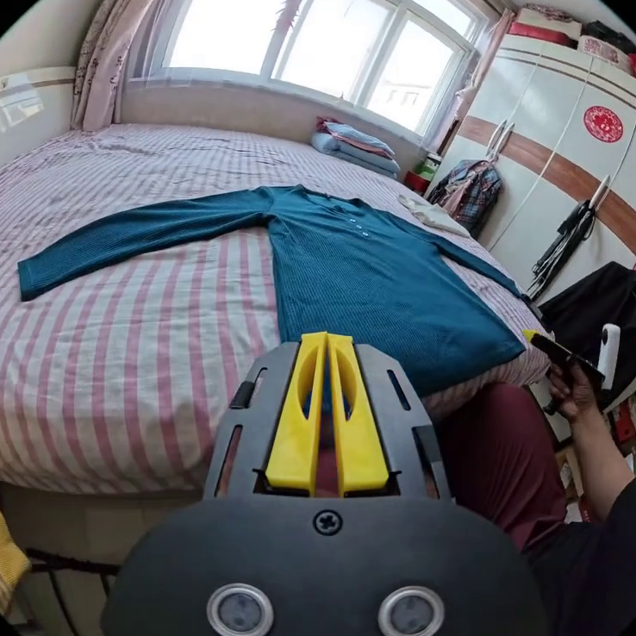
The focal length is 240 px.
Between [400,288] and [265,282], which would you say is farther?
[400,288]

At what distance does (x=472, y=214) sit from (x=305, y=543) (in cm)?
268.9

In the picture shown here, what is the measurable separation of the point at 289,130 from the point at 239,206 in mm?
2199

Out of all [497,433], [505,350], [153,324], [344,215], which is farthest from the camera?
[344,215]

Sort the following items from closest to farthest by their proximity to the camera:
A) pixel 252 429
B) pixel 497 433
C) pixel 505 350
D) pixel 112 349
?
pixel 252 429 < pixel 112 349 < pixel 497 433 < pixel 505 350

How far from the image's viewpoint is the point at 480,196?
6.187 ft

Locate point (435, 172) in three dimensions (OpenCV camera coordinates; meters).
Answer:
(1.518, -1.917, 2.641)

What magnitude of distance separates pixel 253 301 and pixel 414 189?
3.236m

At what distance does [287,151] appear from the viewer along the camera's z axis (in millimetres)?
1554

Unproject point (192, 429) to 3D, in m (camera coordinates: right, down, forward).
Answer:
(-0.165, 0.143, 0.270)

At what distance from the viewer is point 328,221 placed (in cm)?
77.0

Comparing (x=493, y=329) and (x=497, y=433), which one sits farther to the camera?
(x=493, y=329)

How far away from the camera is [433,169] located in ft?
8.708

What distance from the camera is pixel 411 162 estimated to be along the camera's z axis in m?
2.751

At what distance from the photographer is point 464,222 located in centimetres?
205.3

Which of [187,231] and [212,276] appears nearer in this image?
[212,276]

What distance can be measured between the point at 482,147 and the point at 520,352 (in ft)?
8.845

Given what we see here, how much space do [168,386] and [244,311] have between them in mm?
179

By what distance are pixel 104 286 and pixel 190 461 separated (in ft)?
1.109

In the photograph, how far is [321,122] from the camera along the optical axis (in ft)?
6.951

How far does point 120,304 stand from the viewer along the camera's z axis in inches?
12.54

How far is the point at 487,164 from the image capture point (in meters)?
1.846

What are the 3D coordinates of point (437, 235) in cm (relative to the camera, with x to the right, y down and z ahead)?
(58.1, -41.0, 107.1)
